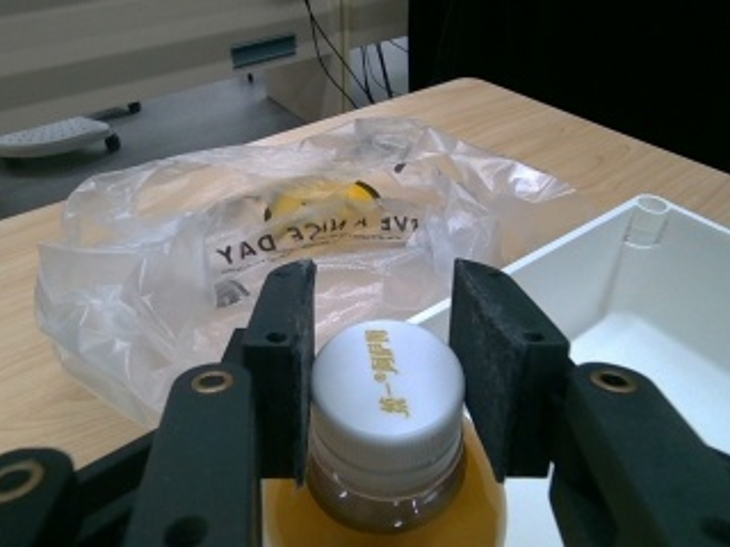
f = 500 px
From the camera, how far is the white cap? 8.7 centimetres
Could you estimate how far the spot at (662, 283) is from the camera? 30.9 centimetres
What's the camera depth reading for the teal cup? Not in view
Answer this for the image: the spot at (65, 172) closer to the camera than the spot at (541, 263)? No
